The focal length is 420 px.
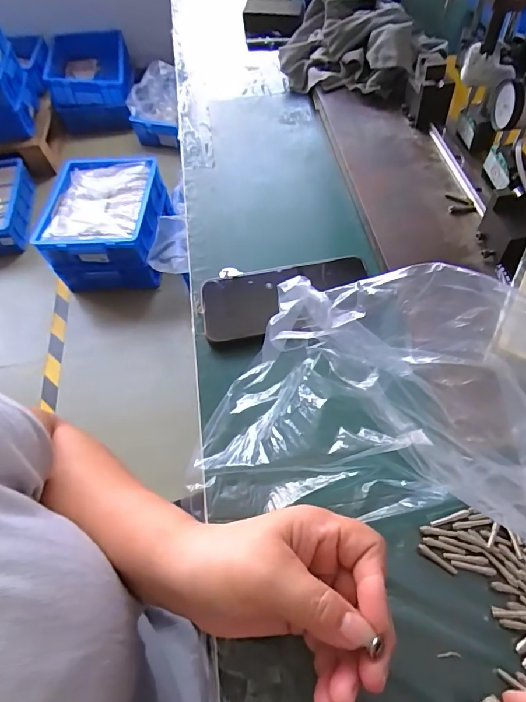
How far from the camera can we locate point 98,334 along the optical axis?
148.3cm

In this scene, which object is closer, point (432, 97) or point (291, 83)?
point (432, 97)

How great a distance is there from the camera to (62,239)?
4.608ft

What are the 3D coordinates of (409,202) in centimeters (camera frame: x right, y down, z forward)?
(16.6, -16.5, 45.2)

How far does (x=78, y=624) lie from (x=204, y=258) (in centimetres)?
33.2

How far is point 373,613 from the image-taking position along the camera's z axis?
209mm

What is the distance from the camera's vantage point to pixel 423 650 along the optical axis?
0.796 feet

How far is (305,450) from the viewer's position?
0.898 feet

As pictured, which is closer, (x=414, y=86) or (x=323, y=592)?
(x=323, y=592)

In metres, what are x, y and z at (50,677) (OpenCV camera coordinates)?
(-0.090, 0.143, 0.197)

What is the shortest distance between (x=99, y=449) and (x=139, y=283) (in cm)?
119.9

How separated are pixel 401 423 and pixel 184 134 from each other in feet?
1.669

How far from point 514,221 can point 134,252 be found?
1207 millimetres

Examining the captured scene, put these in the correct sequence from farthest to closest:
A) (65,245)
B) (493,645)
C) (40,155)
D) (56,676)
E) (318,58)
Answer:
(40,155) > (65,245) > (318,58) > (493,645) > (56,676)

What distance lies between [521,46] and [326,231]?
26.0 centimetres

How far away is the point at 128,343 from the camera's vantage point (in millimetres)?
1443

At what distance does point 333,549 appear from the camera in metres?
0.231

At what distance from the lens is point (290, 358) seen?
0.333 m

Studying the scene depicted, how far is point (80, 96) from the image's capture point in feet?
6.994

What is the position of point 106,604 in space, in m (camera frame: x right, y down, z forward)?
(-0.082, 0.139, 0.244)

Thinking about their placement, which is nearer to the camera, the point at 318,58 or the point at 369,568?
the point at 369,568

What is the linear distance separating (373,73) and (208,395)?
18.79 inches

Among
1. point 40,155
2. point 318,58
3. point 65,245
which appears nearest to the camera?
point 318,58
